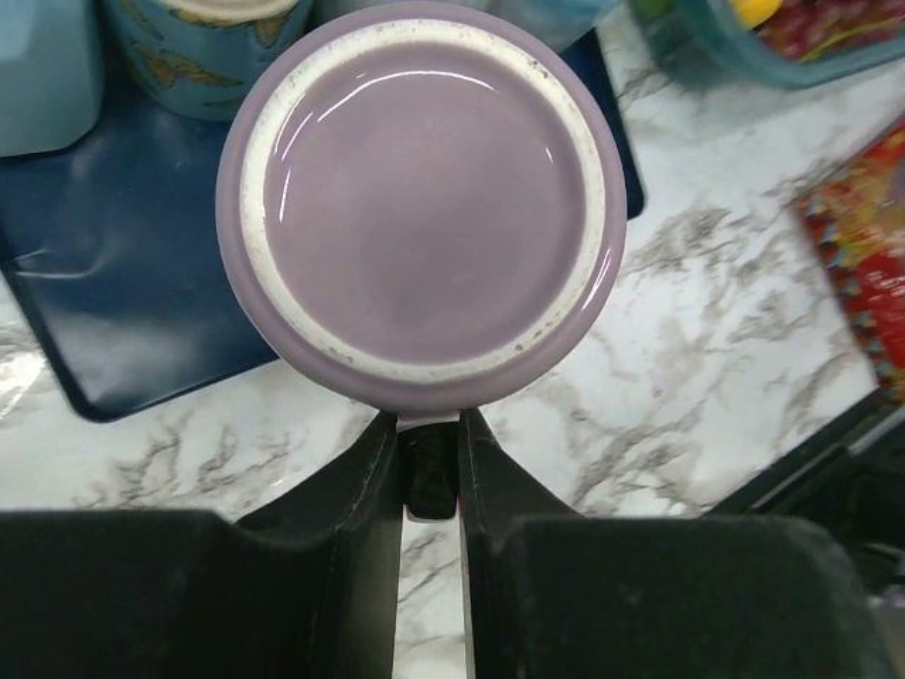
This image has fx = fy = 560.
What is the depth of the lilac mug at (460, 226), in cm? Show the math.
Actual size ≈ 8.0 cm
Endpoints: (237, 115), (605, 299)
Size in pixels = √((605 - 237)² + (299 - 115)²) = 411 px
Depth = focal length · actual size / size in pixels = 560 · 8.0 / 411 = 10.9 cm
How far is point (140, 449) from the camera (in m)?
0.281
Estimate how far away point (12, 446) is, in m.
0.261
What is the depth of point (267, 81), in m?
0.104
